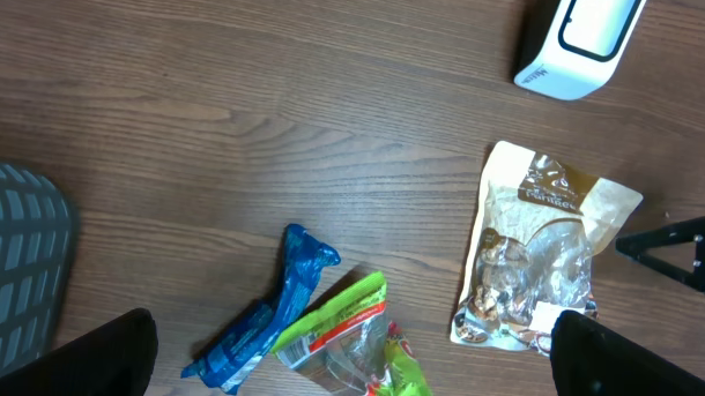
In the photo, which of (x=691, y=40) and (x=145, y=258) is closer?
(x=145, y=258)

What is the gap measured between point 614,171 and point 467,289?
0.245 meters

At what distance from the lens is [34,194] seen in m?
0.268

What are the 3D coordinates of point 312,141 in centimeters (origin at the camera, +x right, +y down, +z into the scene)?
(-4.3, -6.1, 40.2)

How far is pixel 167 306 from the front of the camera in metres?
0.370

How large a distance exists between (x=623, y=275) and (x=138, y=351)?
21.58 inches

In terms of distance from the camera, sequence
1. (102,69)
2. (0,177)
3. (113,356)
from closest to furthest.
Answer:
(113,356) → (0,177) → (102,69)

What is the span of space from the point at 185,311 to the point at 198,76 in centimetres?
23.9

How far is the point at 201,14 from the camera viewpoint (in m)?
0.385

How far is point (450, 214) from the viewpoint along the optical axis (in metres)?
0.428

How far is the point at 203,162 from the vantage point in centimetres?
38.1

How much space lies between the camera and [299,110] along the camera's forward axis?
0.401 meters

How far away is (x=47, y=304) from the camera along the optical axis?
0.303 m

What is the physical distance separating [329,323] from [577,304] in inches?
12.05

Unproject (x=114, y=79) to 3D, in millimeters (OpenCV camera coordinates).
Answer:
(-236, -118, 368)

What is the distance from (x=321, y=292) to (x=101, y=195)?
0.787 ft

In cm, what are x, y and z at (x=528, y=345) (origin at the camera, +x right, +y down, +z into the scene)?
(20.6, 17.3, 43.7)

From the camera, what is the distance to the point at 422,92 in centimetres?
42.7

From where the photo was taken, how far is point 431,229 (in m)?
0.424

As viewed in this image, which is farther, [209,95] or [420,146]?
[420,146]

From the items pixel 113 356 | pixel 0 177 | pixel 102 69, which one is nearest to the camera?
pixel 113 356

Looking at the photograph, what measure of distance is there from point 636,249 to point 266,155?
0.374 metres

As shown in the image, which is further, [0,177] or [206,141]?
[206,141]
